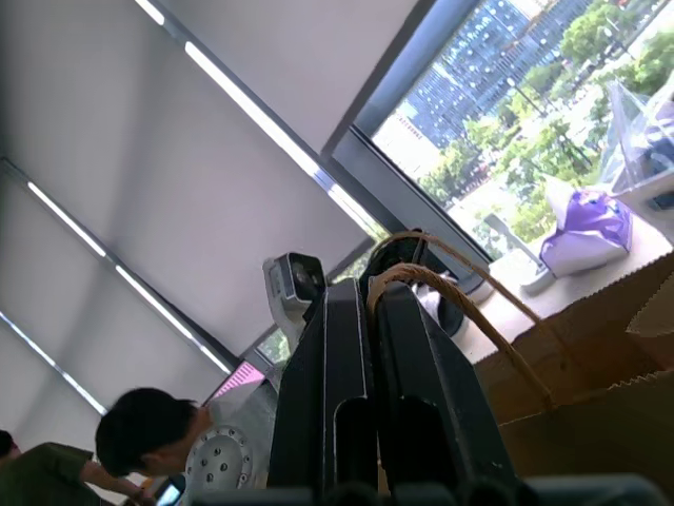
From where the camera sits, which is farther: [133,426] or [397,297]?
[133,426]

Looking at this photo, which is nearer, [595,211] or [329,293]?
[329,293]

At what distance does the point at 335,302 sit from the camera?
8.2 cm

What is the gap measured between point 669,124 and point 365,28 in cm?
64.6

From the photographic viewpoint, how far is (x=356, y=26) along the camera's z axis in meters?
0.90

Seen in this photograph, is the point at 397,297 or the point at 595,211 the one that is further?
the point at 595,211

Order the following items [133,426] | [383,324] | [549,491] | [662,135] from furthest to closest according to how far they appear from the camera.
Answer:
1. [133,426]
2. [662,135]
3. [383,324]
4. [549,491]

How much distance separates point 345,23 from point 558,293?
2.340 feet

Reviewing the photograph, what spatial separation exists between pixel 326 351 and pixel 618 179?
19.93 inches

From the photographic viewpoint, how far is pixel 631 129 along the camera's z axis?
451 mm

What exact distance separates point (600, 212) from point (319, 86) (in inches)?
27.91

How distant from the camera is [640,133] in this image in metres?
0.44

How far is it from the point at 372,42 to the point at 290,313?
0.79 meters

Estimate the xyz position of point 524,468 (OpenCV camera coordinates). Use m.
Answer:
(0.074, 0.082, 0.157)

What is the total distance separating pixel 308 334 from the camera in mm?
77

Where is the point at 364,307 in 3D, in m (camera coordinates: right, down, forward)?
(0.007, 0.011, 0.083)

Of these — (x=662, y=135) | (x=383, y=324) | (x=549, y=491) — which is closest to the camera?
(x=549, y=491)

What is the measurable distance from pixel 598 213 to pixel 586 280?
0.09 m

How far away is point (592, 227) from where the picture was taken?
21.28 inches

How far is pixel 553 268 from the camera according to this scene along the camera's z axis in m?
0.61

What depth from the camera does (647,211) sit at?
0.43 meters

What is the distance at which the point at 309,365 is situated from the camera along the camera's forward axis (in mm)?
70

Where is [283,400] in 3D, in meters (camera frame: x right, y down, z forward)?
(-0.007, 0.023, 0.066)
